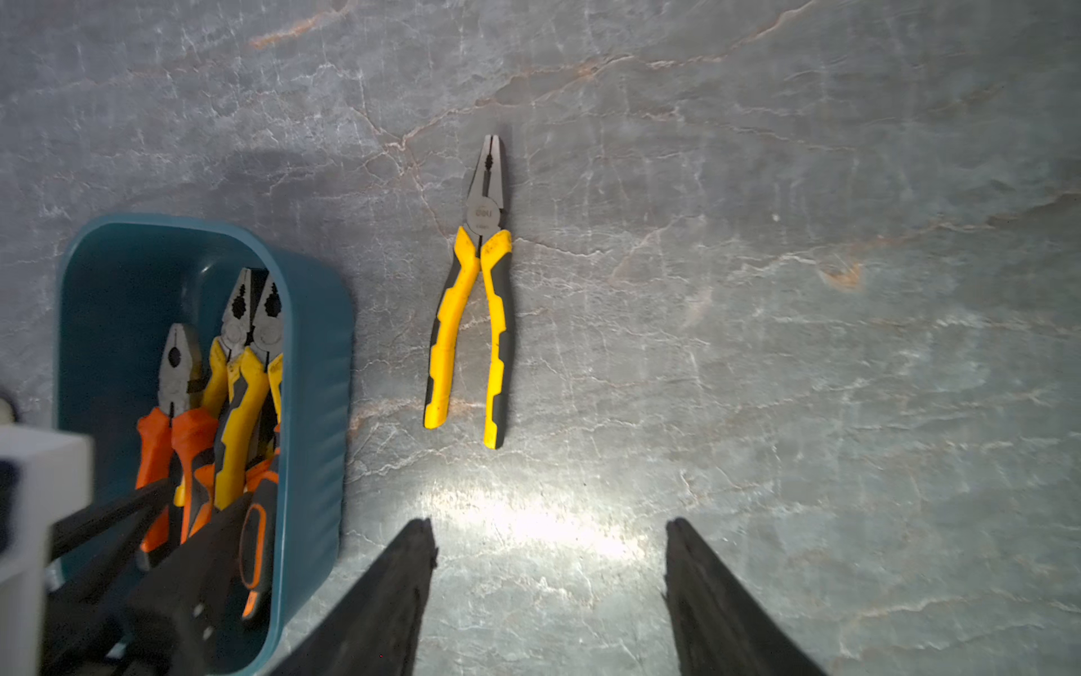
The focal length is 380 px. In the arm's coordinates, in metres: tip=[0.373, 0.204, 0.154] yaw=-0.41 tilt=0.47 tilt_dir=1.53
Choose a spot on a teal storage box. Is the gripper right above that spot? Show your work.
Teal storage box: at (148, 268)
Going straight down, the gripper lands at: (586, 411)
Offset right in the image ≈ -0.284 m
Offset up in the image ≈ 0.081 m
Image right, in the arm's axes = (cos(yaw), sin(yaw)) = (cos(-0.41), sin(-0.41)) = (0.917, -0.399)
Image up, in the arm's axes = (-sin(yaw), cos(yaw)) = (0.399, 0.917)
Move = offset right · image right + offset up · image up = -0.284 · (0.917, -0.399) + 0.081 · (0.399, 0.917) = (-0.228, 0.188) m
Target = tip + move = (0.373, 0.204) + (-0.228, 0.188) = (0.145, 0.392) m
Distance to move = √((-0.228)² + 0.188²) = 0.296 m
Lined up (within 0.02 m)? 0.296 ≥ 0.02, so no
